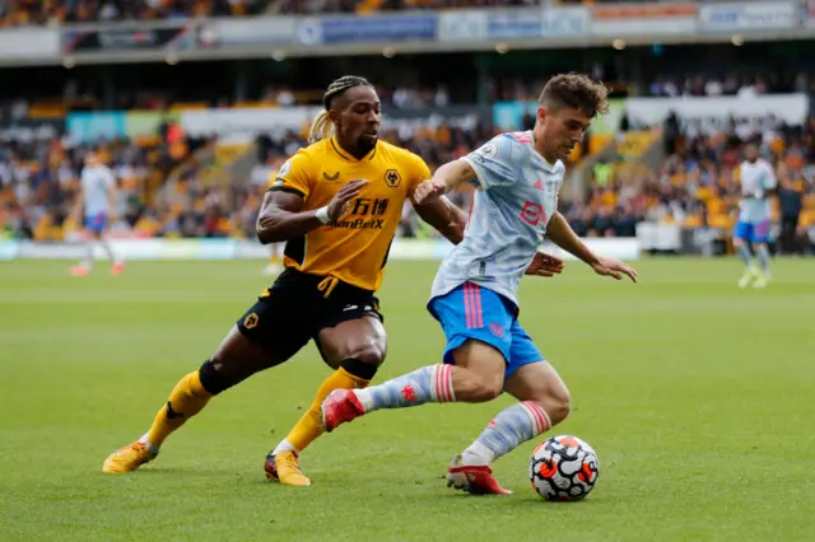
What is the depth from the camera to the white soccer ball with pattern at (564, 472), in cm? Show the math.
Edges: (529, 468), (600, 468)
Real size across the line of sight: about 32.4 cm
Apparent size = 600 - 529 = 71 px
Focal length: about 2960 px
Distance from the camera = focal length * real size / apparent size = 2960 * 32.4 / 71 = 1350.8 cm
